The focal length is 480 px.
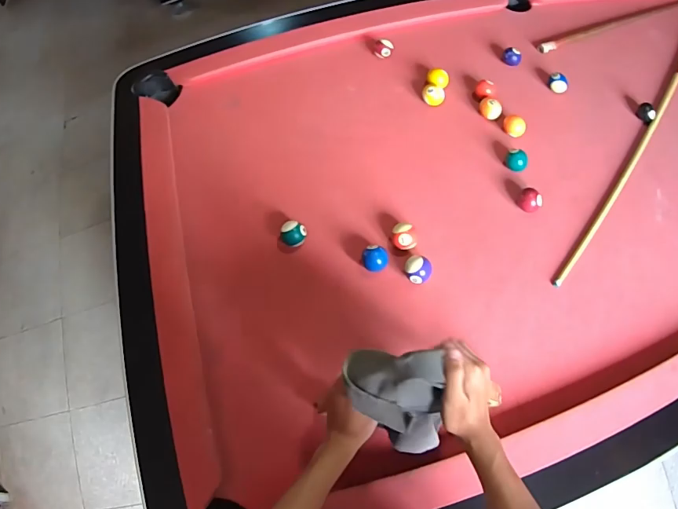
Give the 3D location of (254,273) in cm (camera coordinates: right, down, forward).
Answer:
(-14.6, 3.2, 83.2)

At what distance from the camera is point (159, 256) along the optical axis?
0.840m

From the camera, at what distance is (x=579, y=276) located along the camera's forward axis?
0.783 metres

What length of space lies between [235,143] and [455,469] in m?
0.744

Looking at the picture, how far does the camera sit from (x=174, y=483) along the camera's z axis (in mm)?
649

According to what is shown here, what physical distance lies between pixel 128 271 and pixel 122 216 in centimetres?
12.9

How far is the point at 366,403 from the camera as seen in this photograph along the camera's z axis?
521 mm

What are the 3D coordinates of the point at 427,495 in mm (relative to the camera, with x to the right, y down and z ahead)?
(130, 337, 614)

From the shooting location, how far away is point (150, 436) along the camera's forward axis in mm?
684

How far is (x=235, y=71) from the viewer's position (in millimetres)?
1055

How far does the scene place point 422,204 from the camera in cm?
87.3

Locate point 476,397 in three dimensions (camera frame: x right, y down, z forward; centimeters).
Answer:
(15.7, 16.0, 51.3)

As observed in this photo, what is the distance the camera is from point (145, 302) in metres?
0.797

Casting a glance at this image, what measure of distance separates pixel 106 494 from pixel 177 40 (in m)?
2.286

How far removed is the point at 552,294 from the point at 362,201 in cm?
38.5

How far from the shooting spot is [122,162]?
0.951 metres
